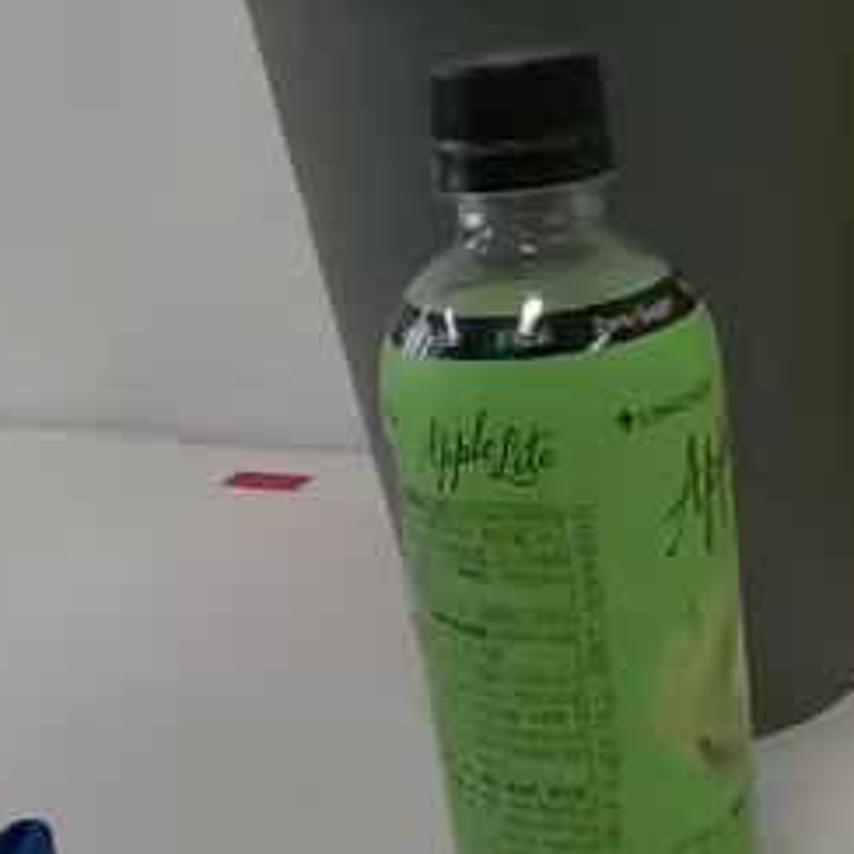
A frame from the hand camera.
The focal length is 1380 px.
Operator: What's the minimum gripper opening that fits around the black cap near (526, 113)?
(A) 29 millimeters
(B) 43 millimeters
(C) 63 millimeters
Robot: (A)
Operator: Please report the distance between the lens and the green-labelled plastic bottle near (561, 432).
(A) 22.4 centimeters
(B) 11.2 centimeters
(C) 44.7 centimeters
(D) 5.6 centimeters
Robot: (A)
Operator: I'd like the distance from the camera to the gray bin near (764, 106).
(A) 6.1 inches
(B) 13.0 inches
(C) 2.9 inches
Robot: (B)
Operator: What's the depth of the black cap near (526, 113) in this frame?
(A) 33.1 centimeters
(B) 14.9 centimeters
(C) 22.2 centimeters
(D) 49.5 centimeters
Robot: (C)
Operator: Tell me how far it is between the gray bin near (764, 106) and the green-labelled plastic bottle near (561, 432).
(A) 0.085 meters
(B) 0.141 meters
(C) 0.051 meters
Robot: (B)
